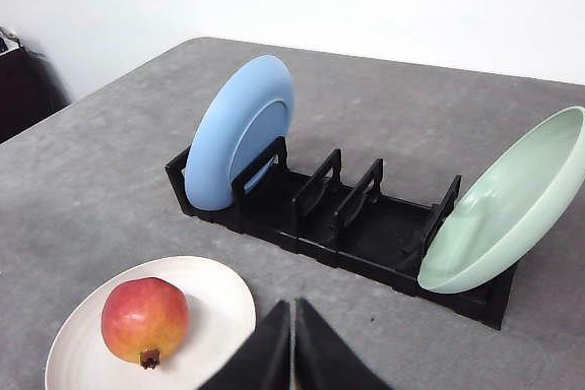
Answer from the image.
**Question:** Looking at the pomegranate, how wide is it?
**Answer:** 79 millimeters

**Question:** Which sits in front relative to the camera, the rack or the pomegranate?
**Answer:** The pomegranate

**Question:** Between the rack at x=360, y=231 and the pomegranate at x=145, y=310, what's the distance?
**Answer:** 249 millimeters

